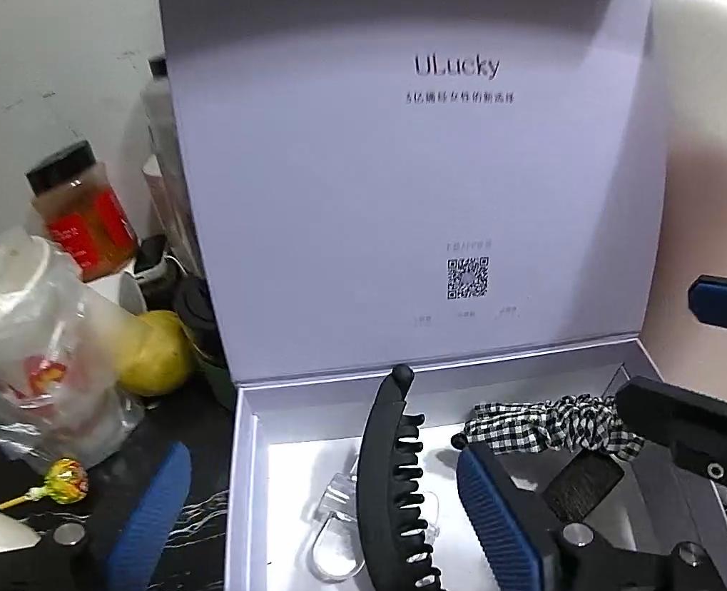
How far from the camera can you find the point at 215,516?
0.208 meters

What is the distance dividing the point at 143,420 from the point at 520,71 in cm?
29.2

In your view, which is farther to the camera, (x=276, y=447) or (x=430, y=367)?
(x=276, y=447)

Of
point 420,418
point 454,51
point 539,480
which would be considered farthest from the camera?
point 539,480

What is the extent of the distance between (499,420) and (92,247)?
0.311 meters

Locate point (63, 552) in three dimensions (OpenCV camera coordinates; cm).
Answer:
(-5.5, 4.7, 5.6)

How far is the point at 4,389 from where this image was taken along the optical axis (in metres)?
0.169

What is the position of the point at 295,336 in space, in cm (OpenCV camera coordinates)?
(-3.1, 1.8, 19.5)

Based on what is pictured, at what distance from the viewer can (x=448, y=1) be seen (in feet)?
0.467

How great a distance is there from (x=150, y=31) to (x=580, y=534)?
38.0 cm

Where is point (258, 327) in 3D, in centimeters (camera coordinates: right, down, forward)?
(-4.7, 1.4, 19.2)

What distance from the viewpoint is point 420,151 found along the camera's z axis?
16.6 centimetres

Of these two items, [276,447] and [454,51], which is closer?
[454,51]

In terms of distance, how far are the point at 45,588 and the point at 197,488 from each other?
18.9cm

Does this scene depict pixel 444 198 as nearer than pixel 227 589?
No

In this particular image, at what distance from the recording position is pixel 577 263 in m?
0.192

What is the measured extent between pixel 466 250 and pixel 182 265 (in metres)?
0.247

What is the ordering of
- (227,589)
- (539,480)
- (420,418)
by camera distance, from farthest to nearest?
1. (539,480)
2. (420,418)
3. (227,589)

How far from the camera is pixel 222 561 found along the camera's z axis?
0.189 metres

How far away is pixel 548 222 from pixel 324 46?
11.9 cm

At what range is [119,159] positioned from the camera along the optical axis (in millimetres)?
318

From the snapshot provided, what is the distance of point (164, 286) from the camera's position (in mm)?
336

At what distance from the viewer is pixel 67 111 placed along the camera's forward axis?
0.276 meters
